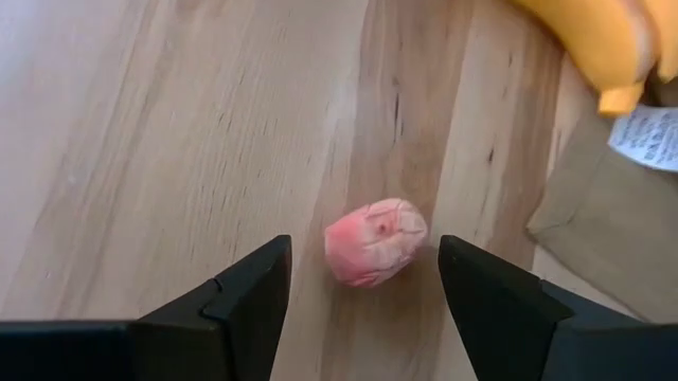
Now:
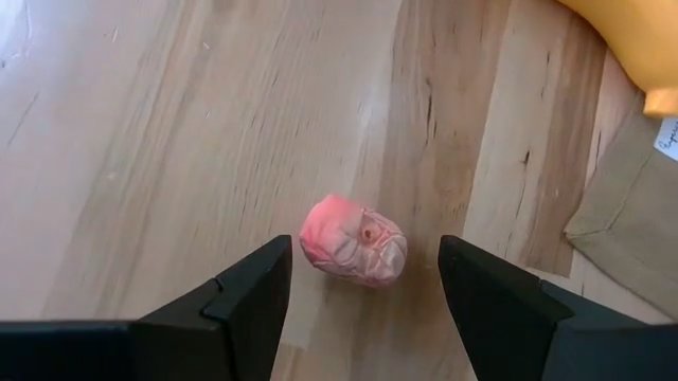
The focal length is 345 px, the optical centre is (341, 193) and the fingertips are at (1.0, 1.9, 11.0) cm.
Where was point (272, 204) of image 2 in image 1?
[240, 203]
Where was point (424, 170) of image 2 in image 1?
[391, 169]
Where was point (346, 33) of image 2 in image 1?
[313, 32]
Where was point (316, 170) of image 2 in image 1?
[284, 170]
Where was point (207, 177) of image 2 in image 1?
[173, 176]
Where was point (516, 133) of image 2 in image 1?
[480, 132]
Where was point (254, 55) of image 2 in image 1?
[220, 54]
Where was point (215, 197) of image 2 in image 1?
[182, 196]
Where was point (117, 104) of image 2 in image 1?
[77, 103]
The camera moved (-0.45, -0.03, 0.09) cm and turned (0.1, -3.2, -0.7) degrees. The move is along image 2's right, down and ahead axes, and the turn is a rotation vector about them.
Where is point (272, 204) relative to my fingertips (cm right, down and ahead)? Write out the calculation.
In image 1: (240, 203)
Lens distortion: small
Without the rotation = (240, 203) rotated by (-0.1, 3.2, 0.7) degrees = (260, 202)
Parallax in x = 260 − 272 = -12 px
Pixels from centre = 260 − 341 = -81 px
Depth = (focal length × move right − pixels from centre × move ahead) / parallax = (345 × (-0.45) − (-81) × 0.09) / (-12) = (-155.25 − (-7.29)) / (-12) = -147.96 / (-12) = 12.3 cm
Right of the camera = (x − centre x) × depth / focal length = (272 − 341) × 12.3 / 345 = -2.5 cm
Down from the camera = (y − centre y) × depth / focal length = (204 − 193) × 12.3 / 345 = 0.4 cm
From the fingertips = (right, down, depth) − fingertips = (-2.5, 0.4, 12.3) − (1.0, 1.9, 11.0) = (-3.5, -1.5, 1.3) cm
Would closing now pinch that exact spot? no
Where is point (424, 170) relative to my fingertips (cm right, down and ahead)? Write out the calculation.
In image 1: (391, 169)
Lens distortion: small
Without the rotation = (391, 169) rotated by (-0.1, 3.2, 0.7) degrees = (411, 170)
Parallax in x = 411 − 424 = -13 px
Pixels from centre = 411 − 341 = 70 px
Depth = (focal length × move right − pixels from centre × move ahead) / parallax = (345 × (-0.45) − 70 × 0.09) / (-13) = (-155.25 − 6.3) / (-13) = -161.55 / (-13) = 12.4 cm
Right of the camera = (x − centre x) × depth / focal length = (424 − 341) × 12.4 / 345 = 3.0 cm
Down from the camera = (y − centre y) × depth / focal length = (170 − 193) × 12.4 / 345 = -0.8 cm
From the fingertips = (right, down, depth) − fingertips = (3.0, -0.8, 12.4) − (1.0, 1.9, 11.0) = (2.0, -2.7, 1.4) cm
Would closing now pinch that exact spot? no
